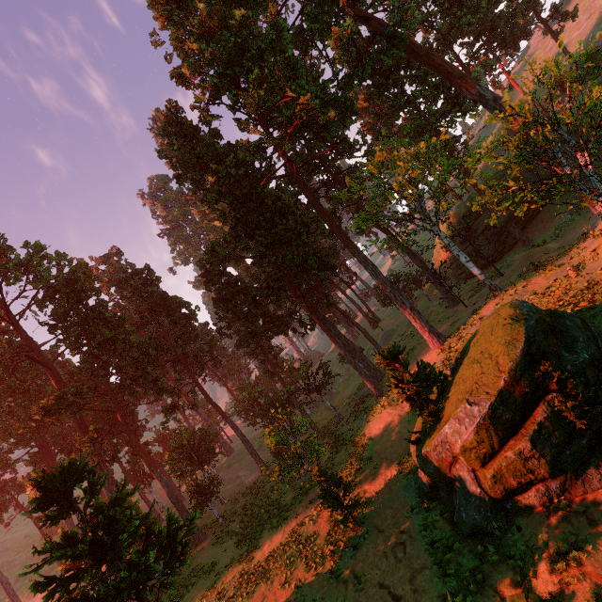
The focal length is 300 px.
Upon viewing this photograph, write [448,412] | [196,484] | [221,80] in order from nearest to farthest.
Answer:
[448,412] → [221,80] → [196,484]

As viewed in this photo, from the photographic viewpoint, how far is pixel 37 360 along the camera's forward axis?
102 ft

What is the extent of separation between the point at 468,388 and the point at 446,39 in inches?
1889

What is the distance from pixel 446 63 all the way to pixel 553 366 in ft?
84.7

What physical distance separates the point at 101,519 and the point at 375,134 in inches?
1574

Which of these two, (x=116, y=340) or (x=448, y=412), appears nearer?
(x=448, y=412)

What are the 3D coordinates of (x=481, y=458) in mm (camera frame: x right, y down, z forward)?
(6190, 5414, 10344)

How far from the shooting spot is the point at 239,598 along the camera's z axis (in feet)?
52.7

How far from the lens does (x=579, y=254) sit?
2080cm

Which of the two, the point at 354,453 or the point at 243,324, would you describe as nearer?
the point at 354,453

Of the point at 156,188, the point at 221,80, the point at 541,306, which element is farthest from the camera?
the point at 156,188

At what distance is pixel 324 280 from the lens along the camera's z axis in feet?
87.1

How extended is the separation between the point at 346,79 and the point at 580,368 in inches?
985

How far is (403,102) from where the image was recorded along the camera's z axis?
29812 mm

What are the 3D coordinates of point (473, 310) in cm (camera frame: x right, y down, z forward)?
(1506, 86, 2627)

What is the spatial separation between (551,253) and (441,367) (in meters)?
14.7

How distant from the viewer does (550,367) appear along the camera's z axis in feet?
30.9

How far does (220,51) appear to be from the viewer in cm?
2462

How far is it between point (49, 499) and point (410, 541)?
1554 centimetres

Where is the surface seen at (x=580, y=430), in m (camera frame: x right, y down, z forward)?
(8.66, 4.00, 9.31)

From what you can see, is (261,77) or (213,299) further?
(213,299)

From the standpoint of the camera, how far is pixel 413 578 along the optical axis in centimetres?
1112

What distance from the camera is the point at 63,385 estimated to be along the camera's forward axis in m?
34.0
